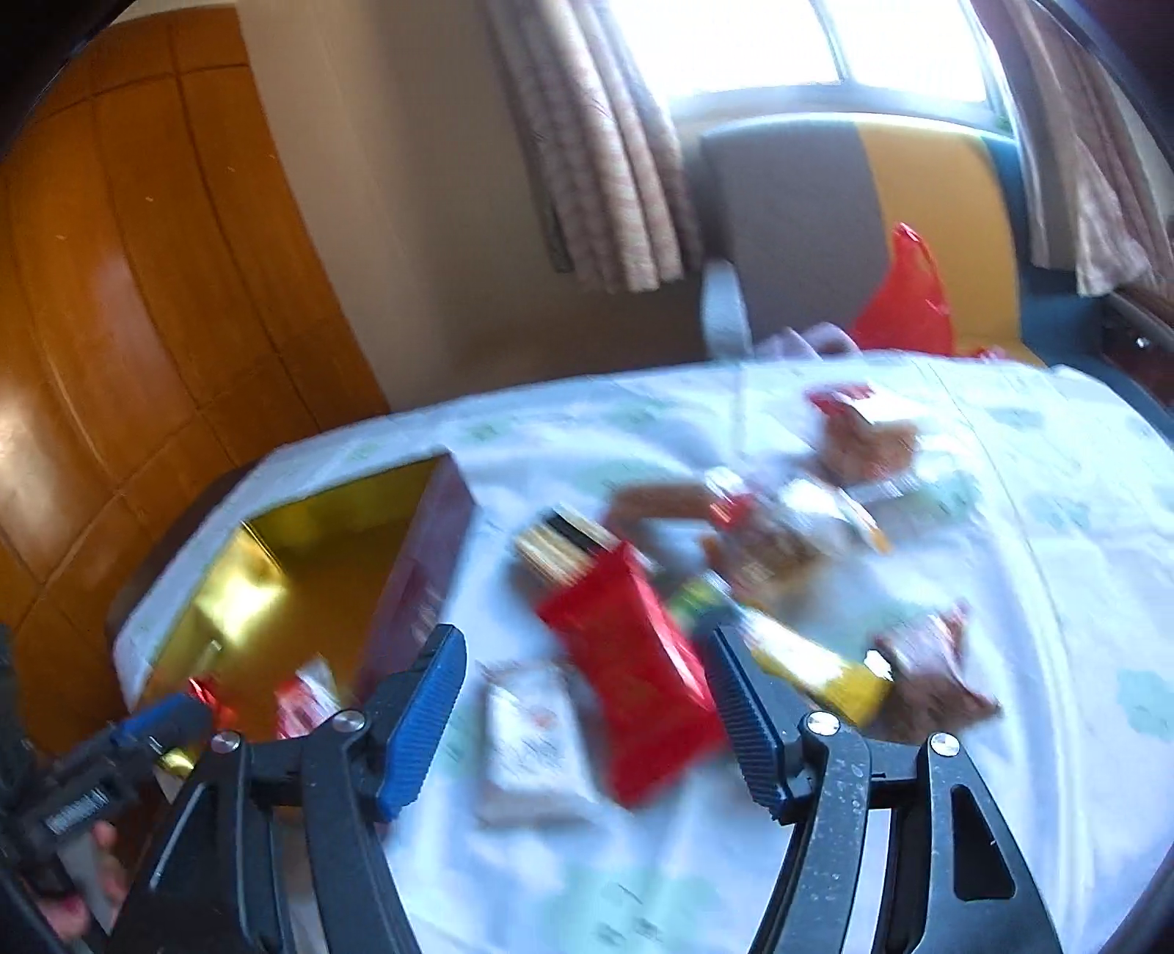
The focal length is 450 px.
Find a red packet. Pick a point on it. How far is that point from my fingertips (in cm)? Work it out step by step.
Where the fingertips would meet: pixel (587, 636), depth ~ 12.9 cm
Red packet: pixel (642, 667), depth ~ 17.5 cm
Ahead = object depth - fingertip depth = 17.5 - 12.9 = 4.6 cm
Right of the fingertips ~ 2.3 cm
Down from the fingertips ~ 2.6 cm
Straight-line distance = sqrt(ahead**2 + right**2 + down**2) = sqrt(4.6**2 + 2.3**2 + 2.6**2) = 5.8 cm
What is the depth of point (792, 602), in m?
0.208
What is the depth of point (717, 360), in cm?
57.9
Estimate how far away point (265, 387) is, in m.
1.263
